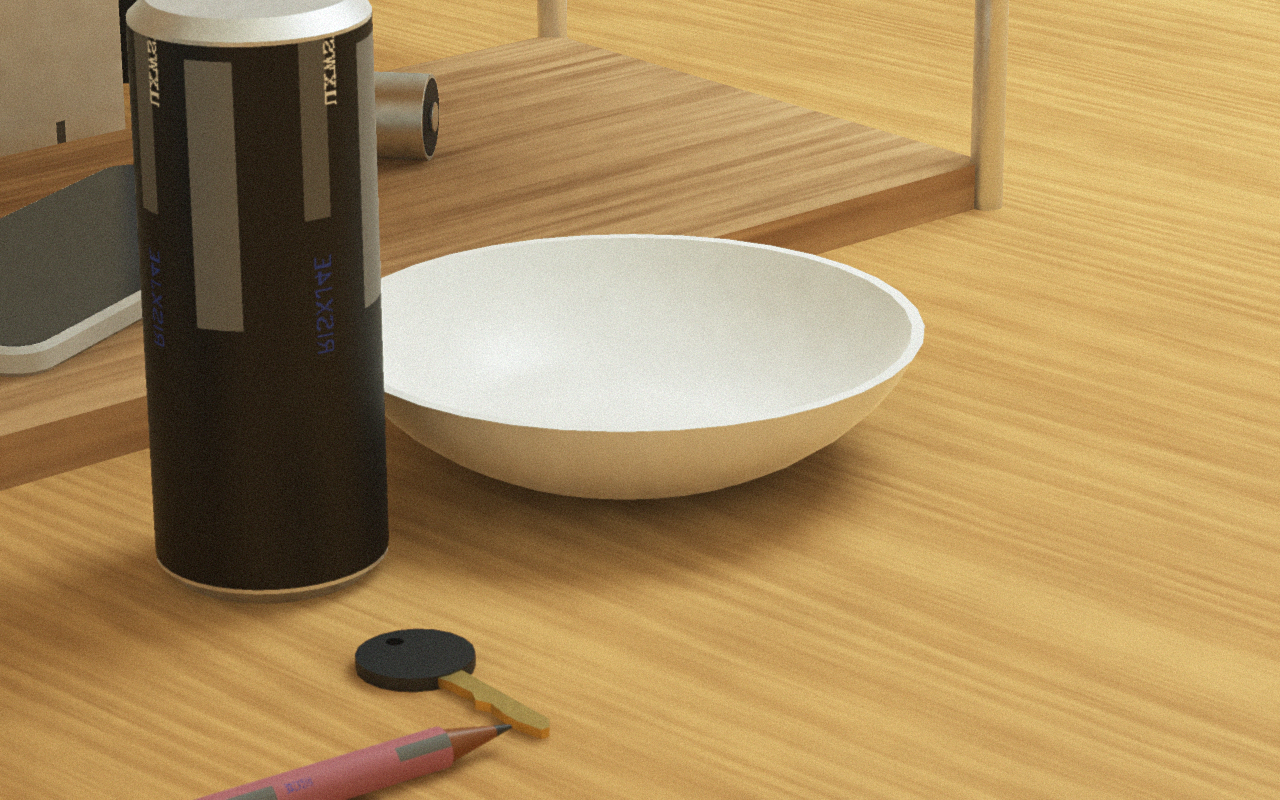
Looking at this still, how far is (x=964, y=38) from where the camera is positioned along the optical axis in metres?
1.258

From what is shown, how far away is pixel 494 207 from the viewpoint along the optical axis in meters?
1.028

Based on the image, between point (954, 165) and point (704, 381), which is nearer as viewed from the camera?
point (704, 381)

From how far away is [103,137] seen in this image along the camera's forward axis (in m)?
1.097

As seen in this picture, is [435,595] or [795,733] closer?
[795,733]

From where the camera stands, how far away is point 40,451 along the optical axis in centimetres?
86.7

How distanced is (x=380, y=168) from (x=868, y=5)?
0.972 feet

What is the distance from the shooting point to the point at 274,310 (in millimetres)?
771

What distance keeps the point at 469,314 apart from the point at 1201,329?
7.93 inches

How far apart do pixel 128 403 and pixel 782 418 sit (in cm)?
17.1

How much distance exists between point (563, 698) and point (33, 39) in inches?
17.07

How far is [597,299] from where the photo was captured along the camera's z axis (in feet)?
3.070

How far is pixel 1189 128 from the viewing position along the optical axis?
115.0 cm

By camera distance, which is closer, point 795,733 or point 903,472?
point 795,733

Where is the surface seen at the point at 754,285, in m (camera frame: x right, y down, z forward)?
(0.030, -0.030, 0.930)

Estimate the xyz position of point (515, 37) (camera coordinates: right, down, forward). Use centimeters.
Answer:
(-4.4, -12.8, 126.2)

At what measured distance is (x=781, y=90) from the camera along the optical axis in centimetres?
119.5

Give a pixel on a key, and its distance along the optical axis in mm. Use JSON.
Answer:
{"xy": [438, 670], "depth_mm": 757}
